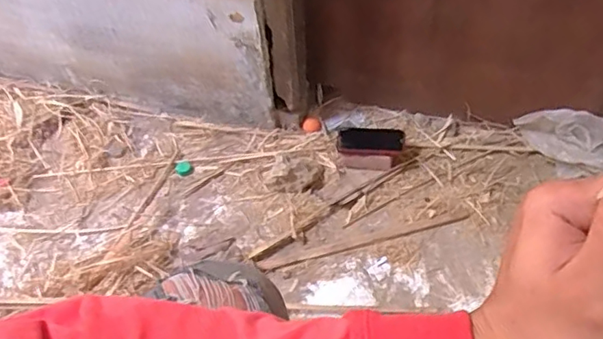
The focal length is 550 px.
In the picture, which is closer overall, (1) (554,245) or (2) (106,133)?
(1) (554,245)

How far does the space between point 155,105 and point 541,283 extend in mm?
1119

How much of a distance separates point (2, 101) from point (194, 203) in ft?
1.870

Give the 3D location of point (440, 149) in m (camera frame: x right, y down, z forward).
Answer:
(0.289, -0.042, 1.130)

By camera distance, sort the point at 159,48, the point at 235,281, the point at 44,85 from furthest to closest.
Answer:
the point at 44,85 > the point at 159,48 > the point at 235,281

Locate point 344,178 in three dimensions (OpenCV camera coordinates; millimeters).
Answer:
(87, 17, 1094)

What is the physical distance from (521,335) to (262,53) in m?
0.864

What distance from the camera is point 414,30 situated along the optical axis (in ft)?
3.489

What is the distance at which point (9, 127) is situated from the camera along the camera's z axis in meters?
1.224

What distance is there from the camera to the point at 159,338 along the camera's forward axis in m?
0.316

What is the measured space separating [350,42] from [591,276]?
951 mm

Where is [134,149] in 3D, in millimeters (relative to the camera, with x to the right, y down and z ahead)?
(-360, -43, 1186)

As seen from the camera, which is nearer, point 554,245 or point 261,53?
point 554,245

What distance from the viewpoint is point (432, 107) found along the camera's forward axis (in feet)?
3.790

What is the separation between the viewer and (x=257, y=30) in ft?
3.271

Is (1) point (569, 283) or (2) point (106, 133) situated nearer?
(1) point (569, 283)

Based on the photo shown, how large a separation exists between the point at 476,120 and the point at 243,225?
52.8cm

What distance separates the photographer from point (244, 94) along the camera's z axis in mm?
1136

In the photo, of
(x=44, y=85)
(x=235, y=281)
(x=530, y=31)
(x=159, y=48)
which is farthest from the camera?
(x=44, y=85)

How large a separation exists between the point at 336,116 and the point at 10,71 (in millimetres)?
793

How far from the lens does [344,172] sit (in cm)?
110.1

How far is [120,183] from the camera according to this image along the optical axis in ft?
3.711

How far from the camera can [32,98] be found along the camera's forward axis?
1277 mm
